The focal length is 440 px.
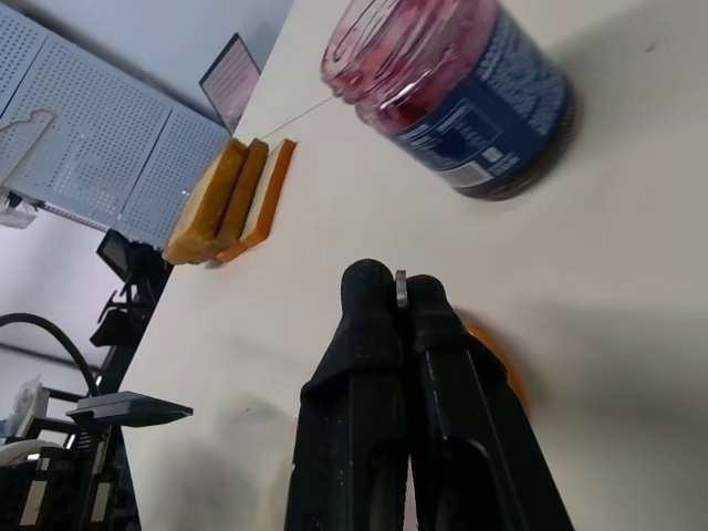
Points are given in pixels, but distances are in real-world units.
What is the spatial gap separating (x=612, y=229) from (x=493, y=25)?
0.074 m

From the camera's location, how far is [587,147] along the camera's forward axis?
14.9cm

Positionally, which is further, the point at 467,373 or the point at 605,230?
the point at 605,230

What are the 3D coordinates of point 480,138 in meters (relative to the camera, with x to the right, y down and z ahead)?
(0.045, -0.044, 0.149)

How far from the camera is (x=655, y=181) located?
0.414 feet

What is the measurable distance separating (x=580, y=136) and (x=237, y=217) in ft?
1.039

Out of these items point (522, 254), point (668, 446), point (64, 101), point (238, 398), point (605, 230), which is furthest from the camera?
point (64, 101)

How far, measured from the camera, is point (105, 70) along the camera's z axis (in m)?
1.330

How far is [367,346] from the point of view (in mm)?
70

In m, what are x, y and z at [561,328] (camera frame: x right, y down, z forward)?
(0.064, 0.019, 0.130)

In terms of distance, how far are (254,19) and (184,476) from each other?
3.134ft

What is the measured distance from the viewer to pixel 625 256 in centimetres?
12.4

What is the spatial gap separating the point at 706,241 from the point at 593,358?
4.1 centimetres

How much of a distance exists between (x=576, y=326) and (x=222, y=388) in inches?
10.47

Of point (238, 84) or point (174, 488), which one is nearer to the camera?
point (174, 488)

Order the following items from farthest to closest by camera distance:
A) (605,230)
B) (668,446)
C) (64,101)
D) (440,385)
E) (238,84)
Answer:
(64,101) → (238,84) → (605,230) → (668,446) → (440,385)

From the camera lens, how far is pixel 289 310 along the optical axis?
0.287 meters

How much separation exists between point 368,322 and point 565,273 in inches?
3.51

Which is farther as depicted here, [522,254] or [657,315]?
[522,254]

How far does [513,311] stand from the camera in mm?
146

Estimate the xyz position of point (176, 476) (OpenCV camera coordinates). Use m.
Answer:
(-0.132, 0.162, 0.330)

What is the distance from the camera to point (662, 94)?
13.6 cm

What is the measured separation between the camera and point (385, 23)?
0.129 metres
